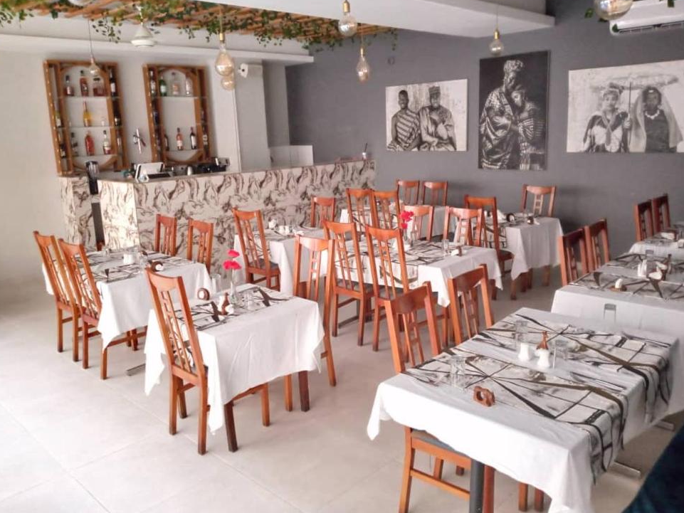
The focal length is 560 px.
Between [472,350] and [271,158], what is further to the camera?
[271,158]

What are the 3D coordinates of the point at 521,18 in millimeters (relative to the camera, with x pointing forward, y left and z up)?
(5686, -1816, 2414)

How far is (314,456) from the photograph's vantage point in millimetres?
2994

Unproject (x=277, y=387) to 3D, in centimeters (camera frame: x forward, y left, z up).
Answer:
(382, 43, -88)

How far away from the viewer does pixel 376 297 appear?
165 inches

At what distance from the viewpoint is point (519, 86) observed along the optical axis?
6.58 m

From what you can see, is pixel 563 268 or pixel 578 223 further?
pixel 578 223

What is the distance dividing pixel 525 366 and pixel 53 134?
6597mm

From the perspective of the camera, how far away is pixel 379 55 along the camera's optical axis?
8001mm

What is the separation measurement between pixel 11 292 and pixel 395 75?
556 centimetres

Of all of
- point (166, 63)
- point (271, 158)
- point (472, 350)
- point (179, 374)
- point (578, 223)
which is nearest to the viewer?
point (472, 350)

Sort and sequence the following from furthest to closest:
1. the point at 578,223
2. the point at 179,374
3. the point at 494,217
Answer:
the point at 578,223 > the point at 494,217 > the point at 179,374

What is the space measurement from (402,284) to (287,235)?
1.55 meters

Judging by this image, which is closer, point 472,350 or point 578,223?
point 472,350

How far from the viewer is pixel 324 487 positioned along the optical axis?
2.73m

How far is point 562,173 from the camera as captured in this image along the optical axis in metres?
6.43

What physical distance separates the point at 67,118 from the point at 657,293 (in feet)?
22.3

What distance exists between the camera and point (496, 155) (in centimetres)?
694

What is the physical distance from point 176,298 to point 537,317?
2.52 m

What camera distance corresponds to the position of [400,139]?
312 inches

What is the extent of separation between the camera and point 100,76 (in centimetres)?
718

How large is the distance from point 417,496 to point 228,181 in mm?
4318

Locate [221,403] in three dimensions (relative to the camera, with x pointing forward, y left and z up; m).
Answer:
(2.85, 0.61, -0.74)
